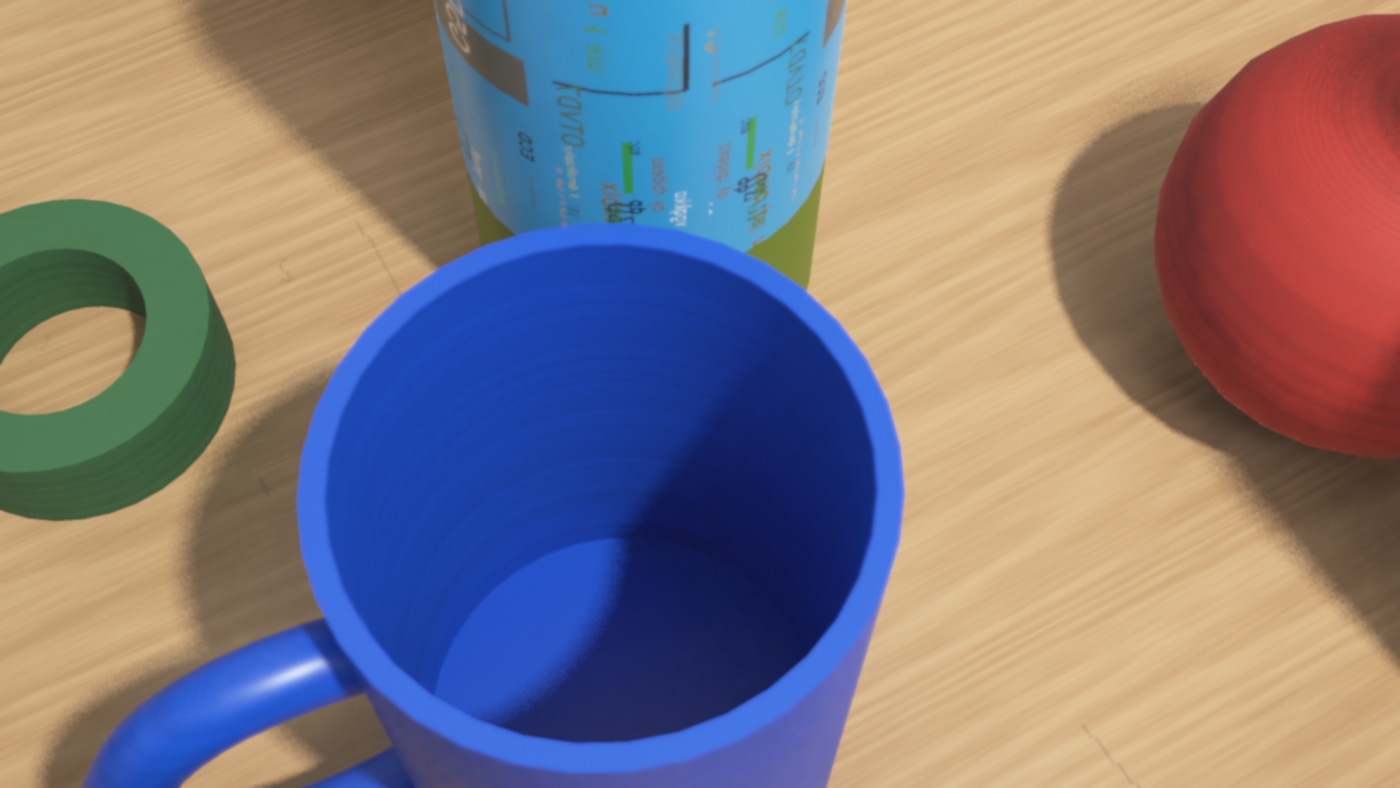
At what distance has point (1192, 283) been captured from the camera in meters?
0.259

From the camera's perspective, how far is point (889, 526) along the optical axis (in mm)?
179

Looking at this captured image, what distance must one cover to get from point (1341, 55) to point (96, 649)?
217 millimetres

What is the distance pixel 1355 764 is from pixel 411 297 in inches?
6.63

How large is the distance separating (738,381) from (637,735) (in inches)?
2.76

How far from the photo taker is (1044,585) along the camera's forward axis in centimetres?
27.4

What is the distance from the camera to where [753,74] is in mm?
219

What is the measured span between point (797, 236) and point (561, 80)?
6.5cm

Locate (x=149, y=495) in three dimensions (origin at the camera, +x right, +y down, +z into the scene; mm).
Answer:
(-93, 17, 280)

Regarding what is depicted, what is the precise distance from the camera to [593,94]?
21.7cm

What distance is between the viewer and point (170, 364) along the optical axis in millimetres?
271

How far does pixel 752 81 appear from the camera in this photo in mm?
220

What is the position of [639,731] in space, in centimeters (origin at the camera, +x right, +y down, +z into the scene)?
(-0.9, 5.3, 25.8)

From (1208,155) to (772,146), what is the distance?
72 millimetres

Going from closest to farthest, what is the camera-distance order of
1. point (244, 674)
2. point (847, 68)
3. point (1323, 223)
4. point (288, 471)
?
point (244, 674) → point (1323, 223) → point (288, 471) → point (847, 68)

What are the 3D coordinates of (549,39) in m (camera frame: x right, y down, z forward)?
(-0.019, -0.045, 0.209)

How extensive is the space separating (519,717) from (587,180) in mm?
85

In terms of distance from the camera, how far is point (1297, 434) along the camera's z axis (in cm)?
26.4

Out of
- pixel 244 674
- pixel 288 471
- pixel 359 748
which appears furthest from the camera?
pixel 288 471

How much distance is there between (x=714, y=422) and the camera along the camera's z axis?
23.0 cm

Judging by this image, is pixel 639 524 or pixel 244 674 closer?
pixel 244 674

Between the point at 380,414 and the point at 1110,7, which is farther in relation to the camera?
the point at 1110,7
